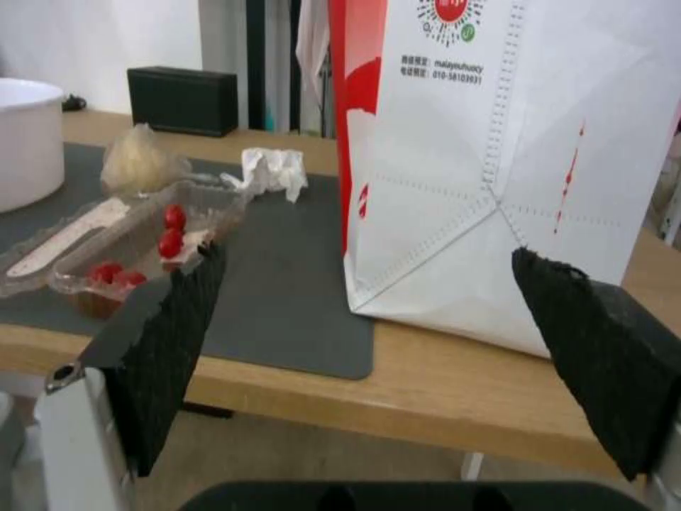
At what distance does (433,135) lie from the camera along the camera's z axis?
25.7cm

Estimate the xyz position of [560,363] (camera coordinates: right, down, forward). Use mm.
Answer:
(62, 23, 99)

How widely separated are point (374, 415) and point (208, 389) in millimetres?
121

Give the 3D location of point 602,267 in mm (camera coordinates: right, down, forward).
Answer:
(191, 6, 255)

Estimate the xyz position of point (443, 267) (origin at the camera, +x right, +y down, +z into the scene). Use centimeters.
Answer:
(8.0, 0.7, 27.7)

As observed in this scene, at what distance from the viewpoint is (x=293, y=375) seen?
25.9 centimetres

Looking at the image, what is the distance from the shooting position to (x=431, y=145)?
25.9cm

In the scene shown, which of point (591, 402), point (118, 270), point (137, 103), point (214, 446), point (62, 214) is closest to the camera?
point (591, 402)

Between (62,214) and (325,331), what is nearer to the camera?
(325,331)

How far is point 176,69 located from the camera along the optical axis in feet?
2.666

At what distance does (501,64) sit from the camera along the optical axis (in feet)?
0.773

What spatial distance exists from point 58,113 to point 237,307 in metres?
0.345

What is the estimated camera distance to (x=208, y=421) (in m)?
1.202

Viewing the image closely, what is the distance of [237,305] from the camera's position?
12.17 inches

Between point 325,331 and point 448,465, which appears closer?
point 325,331

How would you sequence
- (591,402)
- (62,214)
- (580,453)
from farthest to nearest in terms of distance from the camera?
1. (62,214)
2. (580,453)
3. (591,402)

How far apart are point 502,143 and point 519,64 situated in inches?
1.55

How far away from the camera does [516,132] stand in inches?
9.50

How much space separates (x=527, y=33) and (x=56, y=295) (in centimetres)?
39.3

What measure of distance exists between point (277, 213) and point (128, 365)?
39.8cm

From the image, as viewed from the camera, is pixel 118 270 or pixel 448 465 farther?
pixel 448 465

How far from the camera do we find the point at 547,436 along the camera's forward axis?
9.66 inches

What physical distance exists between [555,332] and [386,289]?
0.199 metres
